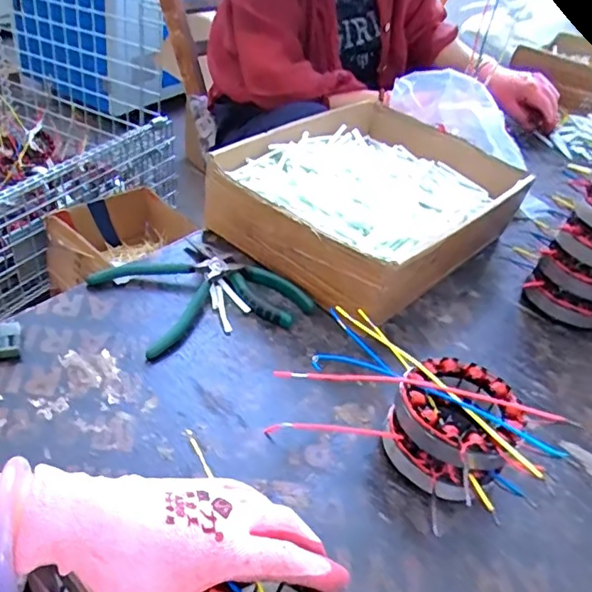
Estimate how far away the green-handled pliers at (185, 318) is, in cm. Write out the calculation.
Opposite edges: (86, 277), (218, 276)
Actual span parallel to the image plane ≈ 13.1 cm
Apparent span = sqrt((218 - 86)^2 + (277 - 276)^2) = 132 px
Focal length ≈ 550 px
Distance from the camera = focal length * actual span / apparent span = 550 * 13.1 / 132 = 54.6 cm
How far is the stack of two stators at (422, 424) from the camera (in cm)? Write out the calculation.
Opposite edges: (274, 375), (544, 475)
Actual span parallel to the image plane ≈ 22.8 cm
Apparent span = sqrt((544 - 274)^2 + (475 - 375)^2) = 288 px
Distance from the camera = focal length * actual span / apparent span = 550 * 22.8 / 288 = 43.5 cm
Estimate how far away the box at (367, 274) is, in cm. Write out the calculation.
Opposite edges: (214, 151), (454, 271)
Actual span parallel to the image plane ≈ 31.4 cm
Apparent span = sqrt((454 - 214)^2 + (271 - 151)^2) = 268 px
Distance from the camera = focal length * actual span / apparent span = 550 * 31.4 / 268 = 64.4 cm
